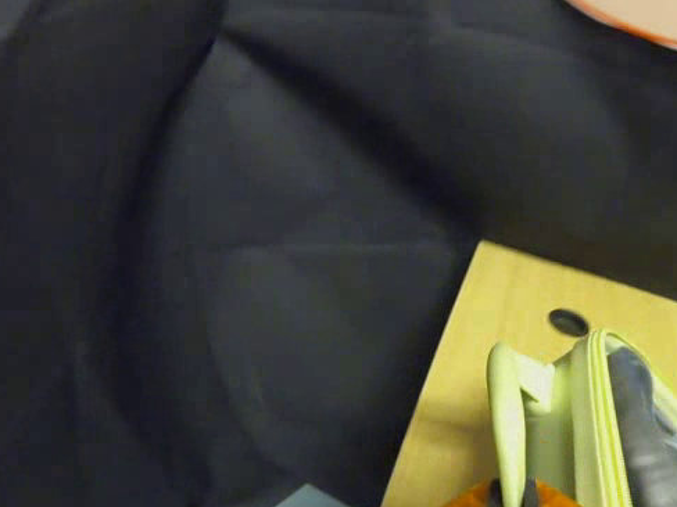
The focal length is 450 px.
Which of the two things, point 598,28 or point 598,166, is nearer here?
point 598,28

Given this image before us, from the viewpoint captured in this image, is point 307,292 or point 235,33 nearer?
point 235,33

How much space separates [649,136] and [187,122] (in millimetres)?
581

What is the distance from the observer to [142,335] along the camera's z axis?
63.4cm

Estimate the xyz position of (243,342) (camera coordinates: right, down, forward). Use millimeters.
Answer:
(-167, 160, 728)

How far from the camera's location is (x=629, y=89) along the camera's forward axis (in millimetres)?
405

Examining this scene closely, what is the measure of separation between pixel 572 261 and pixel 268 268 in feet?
1.545

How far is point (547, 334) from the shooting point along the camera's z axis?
0.503 m

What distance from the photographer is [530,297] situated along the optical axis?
57.4cm

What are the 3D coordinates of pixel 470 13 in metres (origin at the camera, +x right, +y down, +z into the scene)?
(0.119, -0.323, 0.436)

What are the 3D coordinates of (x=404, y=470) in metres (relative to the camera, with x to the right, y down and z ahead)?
(0.041, 0.196, 0.316)

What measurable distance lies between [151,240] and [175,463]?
0.527 metres

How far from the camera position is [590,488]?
0.117 metres

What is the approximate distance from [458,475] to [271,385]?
51.4 cm

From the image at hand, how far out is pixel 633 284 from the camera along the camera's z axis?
1.927 feet

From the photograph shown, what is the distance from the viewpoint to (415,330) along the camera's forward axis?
745 mm

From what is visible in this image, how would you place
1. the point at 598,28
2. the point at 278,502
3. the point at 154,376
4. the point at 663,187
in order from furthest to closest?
the point at 278,502 → the point at 154,376 → the point at 663,187 → the point at 598,28

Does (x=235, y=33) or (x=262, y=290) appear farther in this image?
(x=262, y=290)

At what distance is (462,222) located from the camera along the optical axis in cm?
66.0

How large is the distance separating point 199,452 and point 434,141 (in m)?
0.786

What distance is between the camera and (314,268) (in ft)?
2.250

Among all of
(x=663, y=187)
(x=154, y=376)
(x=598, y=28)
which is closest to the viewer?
(x=598, y=28)

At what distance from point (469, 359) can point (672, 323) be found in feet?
1.216
